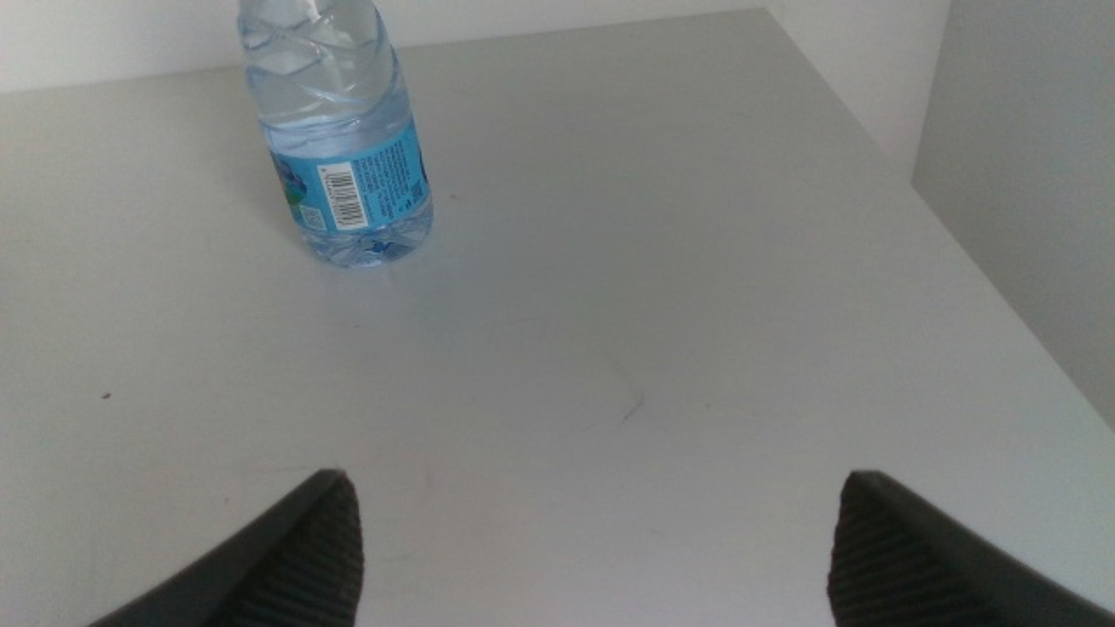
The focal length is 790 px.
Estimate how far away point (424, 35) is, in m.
0.604
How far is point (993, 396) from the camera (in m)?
0.285
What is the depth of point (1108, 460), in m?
0.258
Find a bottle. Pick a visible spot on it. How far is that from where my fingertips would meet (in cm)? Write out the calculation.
Where the fingertips would meet: at (594, 530), depth ≈ 11.9 cm
Bottle: at (326, 87), depth ≈ 32.9 cm
Forward = object depth - fingertip depth = 32.9 - 11.9 = 21.0 cm
Right of the fingertips ≈ -9.9 cm
Down from the fingertips ≈ -12.8 cm
Distance = √(forward² + right² + down²) = √(21.0² + (-9.9)² + (-12.8)²) = 26.5 cm
